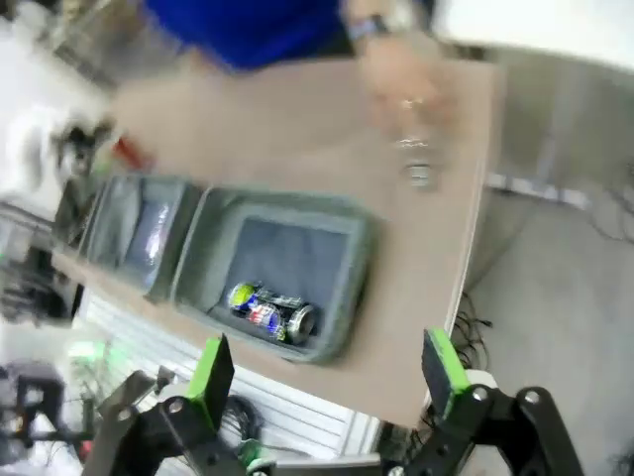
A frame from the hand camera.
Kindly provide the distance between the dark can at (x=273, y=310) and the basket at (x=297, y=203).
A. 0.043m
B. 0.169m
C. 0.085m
B. 0.169m
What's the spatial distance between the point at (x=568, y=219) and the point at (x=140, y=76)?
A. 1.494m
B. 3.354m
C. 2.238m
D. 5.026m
B. 3.354m
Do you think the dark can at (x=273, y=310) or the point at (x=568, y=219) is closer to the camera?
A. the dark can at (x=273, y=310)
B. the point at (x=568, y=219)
A. the dark can at (x=273, y=310)
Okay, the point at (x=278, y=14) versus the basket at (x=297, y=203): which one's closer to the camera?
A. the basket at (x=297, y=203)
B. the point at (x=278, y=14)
A. the basket at (x=297, y=203)
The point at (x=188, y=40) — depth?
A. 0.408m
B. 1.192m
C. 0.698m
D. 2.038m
C. 0.698m
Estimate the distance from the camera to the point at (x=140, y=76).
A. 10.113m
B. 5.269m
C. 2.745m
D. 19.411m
C. 2.745m
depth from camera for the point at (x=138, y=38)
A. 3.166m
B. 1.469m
A. 3.166m
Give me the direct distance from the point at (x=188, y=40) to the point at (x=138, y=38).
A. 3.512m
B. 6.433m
A. 3.512m
